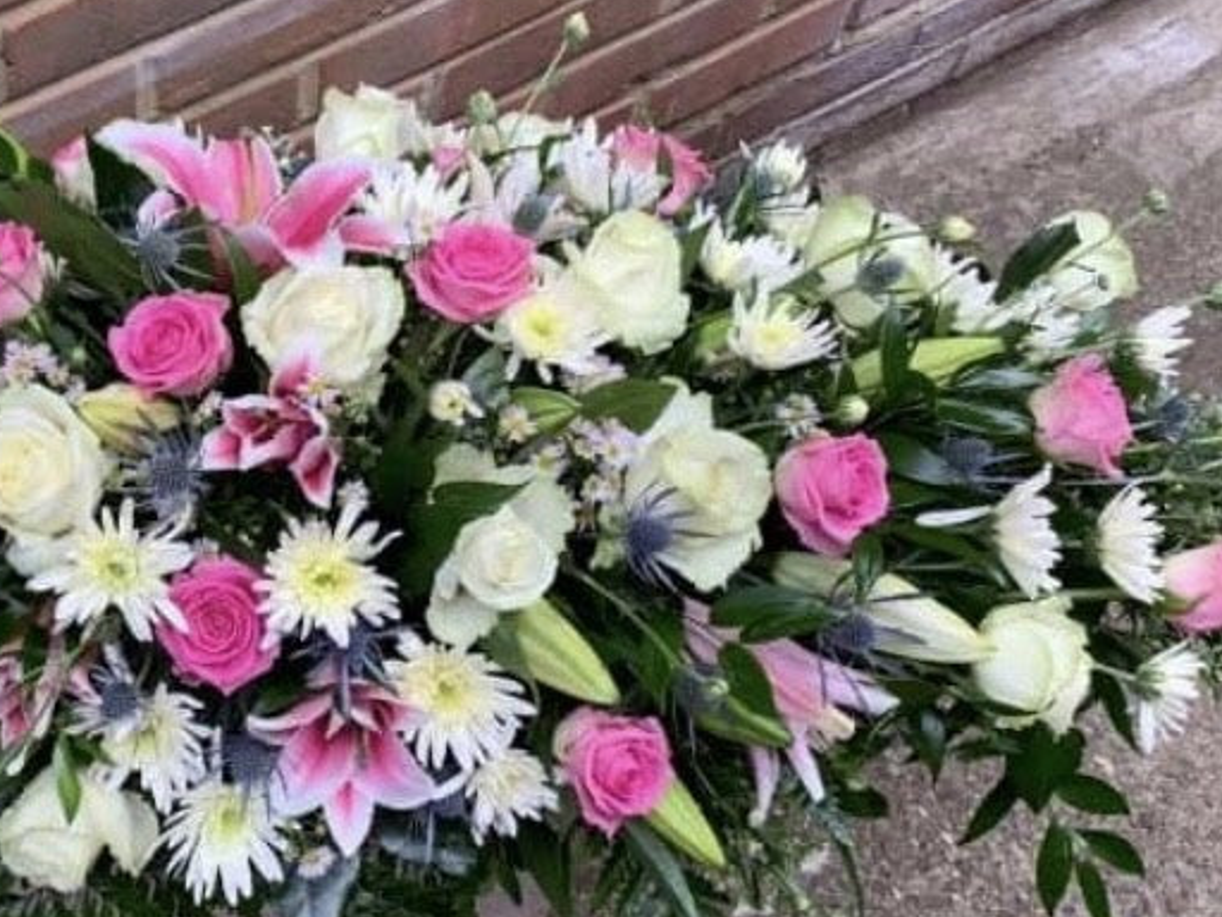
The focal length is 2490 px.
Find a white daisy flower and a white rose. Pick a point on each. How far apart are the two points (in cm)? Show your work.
White daisy flower: pixel (113, 574), depth ≈ 117.8 cm
White rose: pixel (700, 490), depth ≈ 120.5 cm
Gap in the image plane ≈ 28.4 cm
Depth gap = 120.5 - 117.8 = 2.7 cm
Distance = sqrt(gap in the image plane^2 + depth gap^2) = sqrt(28.4^2 + 2.7^2) = 28.5 cm
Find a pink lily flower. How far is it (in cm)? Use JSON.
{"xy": [247, 192], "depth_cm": 129.6}
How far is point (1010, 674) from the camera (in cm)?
124.9
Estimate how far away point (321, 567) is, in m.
1.193
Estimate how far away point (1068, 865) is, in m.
1.362
